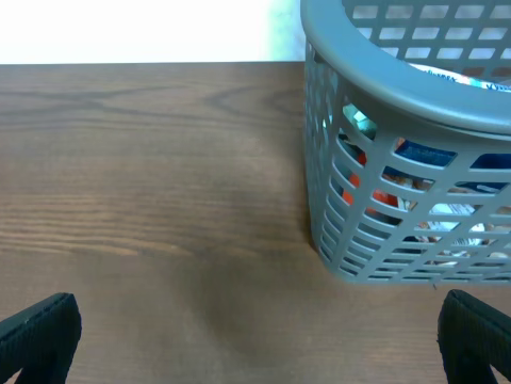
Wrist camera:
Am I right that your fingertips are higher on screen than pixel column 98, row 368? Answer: Yes
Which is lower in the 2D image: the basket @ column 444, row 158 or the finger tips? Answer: The finger tips
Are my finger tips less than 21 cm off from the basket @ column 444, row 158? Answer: Yes
